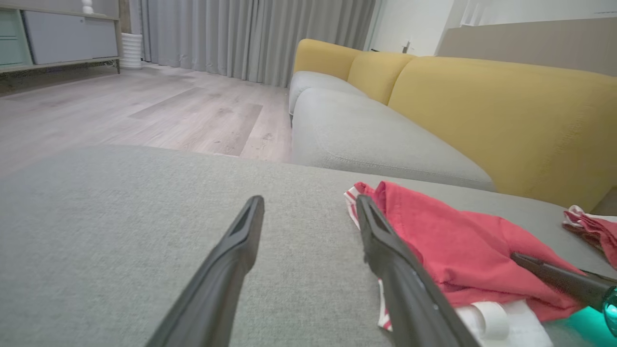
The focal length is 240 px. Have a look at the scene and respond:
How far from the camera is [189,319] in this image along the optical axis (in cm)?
5.5

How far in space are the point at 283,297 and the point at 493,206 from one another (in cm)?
40.3

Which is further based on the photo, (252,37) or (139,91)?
(252,37)

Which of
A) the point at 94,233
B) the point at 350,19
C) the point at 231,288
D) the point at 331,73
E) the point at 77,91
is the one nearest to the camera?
the point at 231,288

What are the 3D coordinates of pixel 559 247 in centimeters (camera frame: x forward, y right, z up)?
(31.1, 35.2, -9.0)

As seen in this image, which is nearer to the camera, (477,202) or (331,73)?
(477,202)

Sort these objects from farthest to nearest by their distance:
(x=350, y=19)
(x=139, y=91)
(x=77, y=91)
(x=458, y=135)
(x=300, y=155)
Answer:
(x=350, y=19) → (x=139, y=91) → (x=77, y=91) → (x=458, y=135) → (x=300, y=155)

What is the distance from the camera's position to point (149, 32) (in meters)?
2.952

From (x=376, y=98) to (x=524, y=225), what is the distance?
1539mm

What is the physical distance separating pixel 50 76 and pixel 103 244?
103.12 inches

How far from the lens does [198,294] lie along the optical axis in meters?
0.061

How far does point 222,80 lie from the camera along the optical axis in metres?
2.948

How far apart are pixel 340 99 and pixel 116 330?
1.164m

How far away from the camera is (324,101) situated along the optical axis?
1.064 metres

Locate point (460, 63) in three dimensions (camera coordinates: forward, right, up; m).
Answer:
(1.009, 0.669, 0.526)

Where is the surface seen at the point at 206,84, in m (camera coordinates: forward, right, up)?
(2.559, -1.110, 1.087)

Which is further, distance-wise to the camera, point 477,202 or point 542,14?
point 542,14

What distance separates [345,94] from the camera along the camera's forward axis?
1.302m

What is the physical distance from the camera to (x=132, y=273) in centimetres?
17.0

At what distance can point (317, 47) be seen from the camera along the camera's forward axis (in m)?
2.480

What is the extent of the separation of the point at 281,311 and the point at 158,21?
3974mm

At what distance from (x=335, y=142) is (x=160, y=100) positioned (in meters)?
1.721

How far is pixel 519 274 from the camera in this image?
0.662 ft
